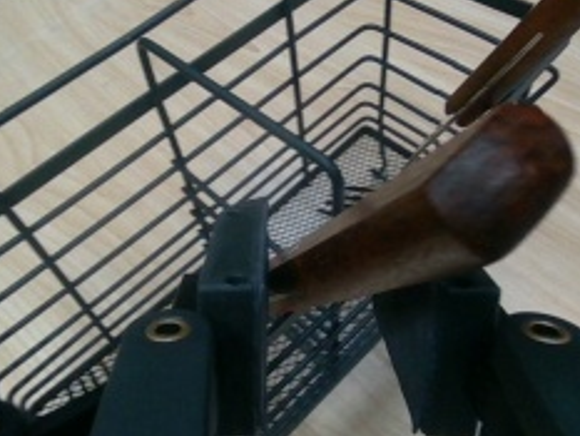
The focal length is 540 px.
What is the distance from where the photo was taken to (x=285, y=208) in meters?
0.288

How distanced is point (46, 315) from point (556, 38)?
0.251m

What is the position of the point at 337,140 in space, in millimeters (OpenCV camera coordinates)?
(26, -43, 305)

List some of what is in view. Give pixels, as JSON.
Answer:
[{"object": "basket", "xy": [115, 173]}, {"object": "brown wooden handle", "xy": [454, 205]}]

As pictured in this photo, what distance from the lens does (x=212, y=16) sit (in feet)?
1.310

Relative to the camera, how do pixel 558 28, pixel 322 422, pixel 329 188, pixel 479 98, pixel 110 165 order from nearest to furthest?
pixel 558 28
pixel 479 98
pixel 322 422
pixel 329 188
pixel 110 165

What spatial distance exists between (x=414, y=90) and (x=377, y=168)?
0.232 ft

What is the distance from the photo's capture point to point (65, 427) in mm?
64

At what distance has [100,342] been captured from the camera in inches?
10.01

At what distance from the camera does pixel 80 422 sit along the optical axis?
6.6 centimetres

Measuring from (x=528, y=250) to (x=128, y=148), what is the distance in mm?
232

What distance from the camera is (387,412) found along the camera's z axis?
0.228m

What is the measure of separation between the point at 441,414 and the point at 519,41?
87 millimetres

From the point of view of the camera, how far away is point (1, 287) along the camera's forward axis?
27.9 cm

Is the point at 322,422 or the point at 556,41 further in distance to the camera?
the point at 322,422

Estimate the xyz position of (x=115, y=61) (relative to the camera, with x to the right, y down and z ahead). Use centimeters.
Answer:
(-12.4, -11.1, 37.9)

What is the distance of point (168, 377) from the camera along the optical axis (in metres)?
0.062

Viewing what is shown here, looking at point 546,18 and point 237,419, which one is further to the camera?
point 546,18
